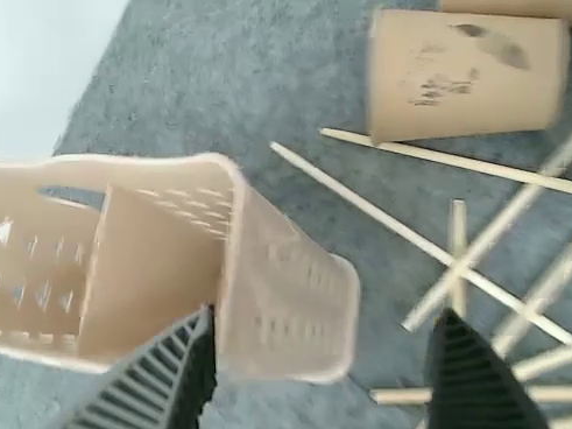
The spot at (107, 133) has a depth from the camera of 387 mm.
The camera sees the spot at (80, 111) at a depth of 403 mm.
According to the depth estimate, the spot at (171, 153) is 361 mm from the camera.
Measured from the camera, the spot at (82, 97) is 407 mm away.
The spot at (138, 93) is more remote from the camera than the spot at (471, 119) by 116 mm.
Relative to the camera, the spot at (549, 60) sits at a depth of 242 mm.
